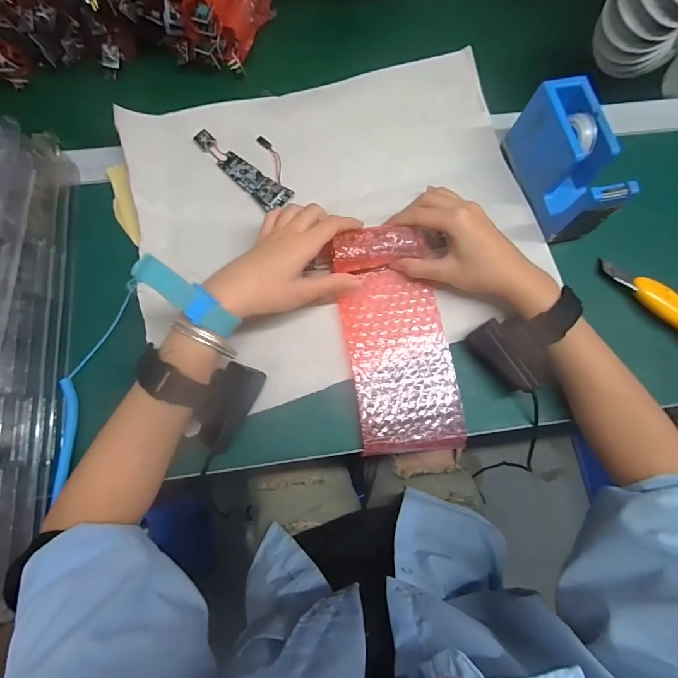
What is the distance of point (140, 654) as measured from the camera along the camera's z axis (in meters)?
0.213

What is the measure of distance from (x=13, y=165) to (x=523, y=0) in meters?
0.572

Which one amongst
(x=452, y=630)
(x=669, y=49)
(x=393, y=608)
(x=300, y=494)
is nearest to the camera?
(x=452, y=630)

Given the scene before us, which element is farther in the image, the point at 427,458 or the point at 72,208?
the point at 427,458

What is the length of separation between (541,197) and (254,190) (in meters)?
0.289

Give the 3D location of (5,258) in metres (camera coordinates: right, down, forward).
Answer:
(-0.268, -0.065, 0.305)

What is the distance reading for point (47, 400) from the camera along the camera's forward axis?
1.044 feet

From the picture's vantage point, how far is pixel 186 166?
385 millimetres

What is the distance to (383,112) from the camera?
411mm

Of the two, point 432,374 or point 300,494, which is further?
point 300,494

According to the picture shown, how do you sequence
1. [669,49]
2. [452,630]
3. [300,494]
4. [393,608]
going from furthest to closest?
[300,494]
[669,49]
[393,608]
[452,630]

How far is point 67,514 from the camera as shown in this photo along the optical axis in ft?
0.900

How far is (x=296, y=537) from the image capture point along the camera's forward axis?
1.668 ft

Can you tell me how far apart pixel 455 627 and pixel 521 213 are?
14.91 inches

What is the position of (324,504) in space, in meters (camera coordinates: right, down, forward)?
(-0.021, 0.237, 0.542)

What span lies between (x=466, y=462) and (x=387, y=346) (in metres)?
0.902

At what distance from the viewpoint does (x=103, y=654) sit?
8.05 inches

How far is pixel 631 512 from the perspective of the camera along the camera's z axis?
280 millimetres

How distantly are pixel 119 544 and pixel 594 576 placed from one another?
33.6 centimetres

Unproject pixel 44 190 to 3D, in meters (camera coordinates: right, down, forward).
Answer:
(-0.271, -0.137, 0.348)

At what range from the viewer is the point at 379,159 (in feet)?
1.349

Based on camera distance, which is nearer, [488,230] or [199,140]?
[488,230]

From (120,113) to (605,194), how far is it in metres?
0.451
